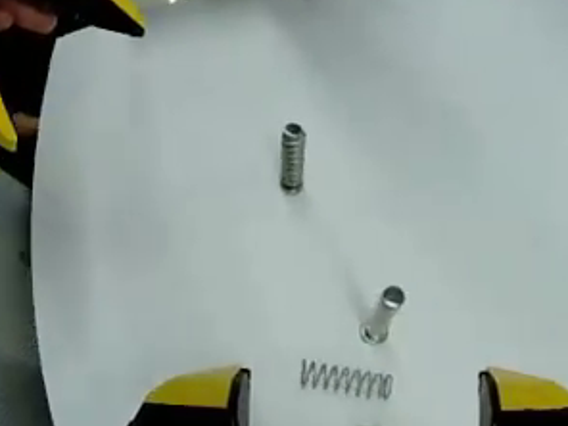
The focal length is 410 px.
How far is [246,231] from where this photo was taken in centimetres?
28.1

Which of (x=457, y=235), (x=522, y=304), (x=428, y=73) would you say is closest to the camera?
(x=522, y=304)

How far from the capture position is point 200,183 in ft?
1.006

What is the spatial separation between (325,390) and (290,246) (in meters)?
0.098

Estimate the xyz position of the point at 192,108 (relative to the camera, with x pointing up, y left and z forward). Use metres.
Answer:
(0.093, 0.085, 0.357)

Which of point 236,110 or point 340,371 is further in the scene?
point 236,110

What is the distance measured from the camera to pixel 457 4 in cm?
49.4

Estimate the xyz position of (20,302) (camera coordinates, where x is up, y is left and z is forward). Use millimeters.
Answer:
(-70, 210, 266)

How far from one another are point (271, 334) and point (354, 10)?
1.351 feet

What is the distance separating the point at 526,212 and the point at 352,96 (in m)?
0.187

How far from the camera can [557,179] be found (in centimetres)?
30.4

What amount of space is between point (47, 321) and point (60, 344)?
21mm

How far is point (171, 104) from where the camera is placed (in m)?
0.360

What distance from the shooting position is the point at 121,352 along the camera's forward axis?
0.763ft

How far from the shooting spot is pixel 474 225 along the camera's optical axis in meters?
0.279

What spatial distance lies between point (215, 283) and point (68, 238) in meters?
0.125

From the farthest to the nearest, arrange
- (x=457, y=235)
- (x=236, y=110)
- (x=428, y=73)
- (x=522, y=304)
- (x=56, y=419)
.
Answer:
1. (x=428, y=73)
2. (x=236, y=110)
3. (x=457, y=235)
4. (x=522, y=304)
5. (x=56, y=419)

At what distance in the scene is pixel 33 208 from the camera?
29.7 cm

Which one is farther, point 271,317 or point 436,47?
point 436,47

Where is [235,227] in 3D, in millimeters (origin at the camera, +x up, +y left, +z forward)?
(-10, 34, 283)

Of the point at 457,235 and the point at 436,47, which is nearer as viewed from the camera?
the point at 457,235

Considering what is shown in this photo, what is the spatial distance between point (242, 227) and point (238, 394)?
0.190 meters

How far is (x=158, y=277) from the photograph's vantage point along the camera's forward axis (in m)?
0.262
